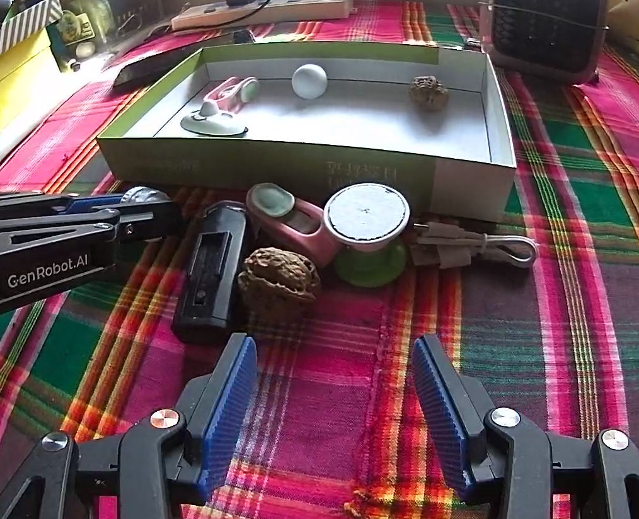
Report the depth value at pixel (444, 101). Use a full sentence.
The camera is separated from pixel (444, 101) by 23.6 cm.
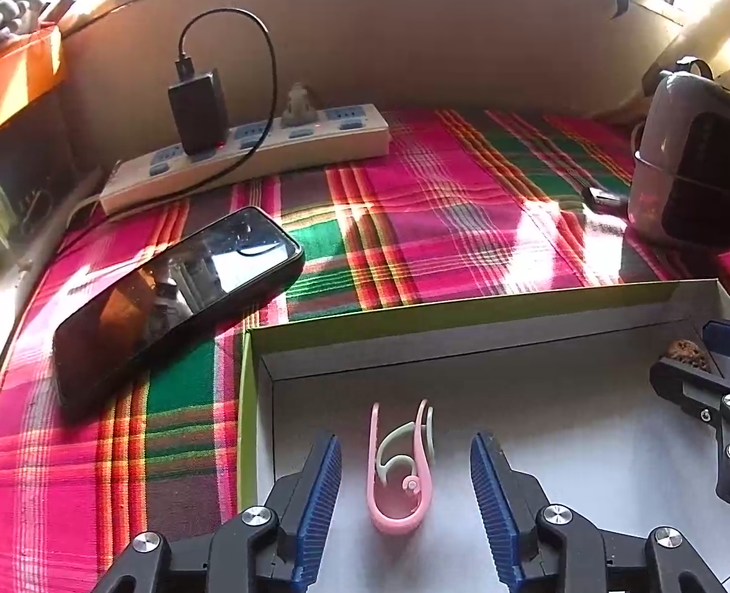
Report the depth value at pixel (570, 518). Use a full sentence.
The camera is separated from pixel (570, 518) by 6.4 cm.
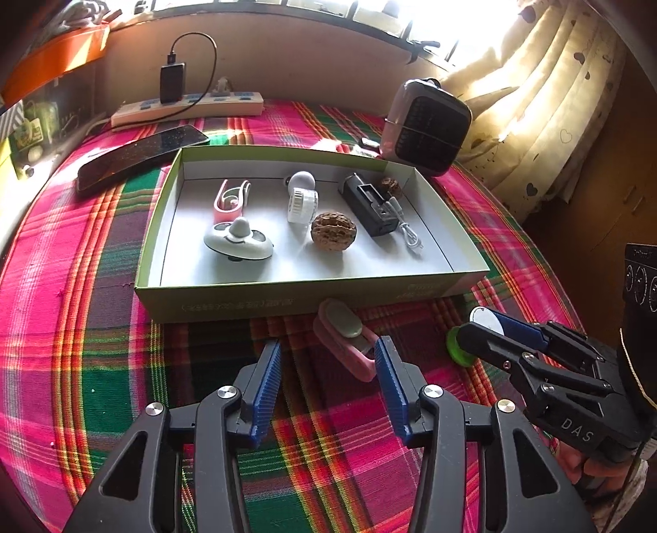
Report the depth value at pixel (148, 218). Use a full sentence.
The camera is separated from pixel (148, 218) by 16.1 cm.
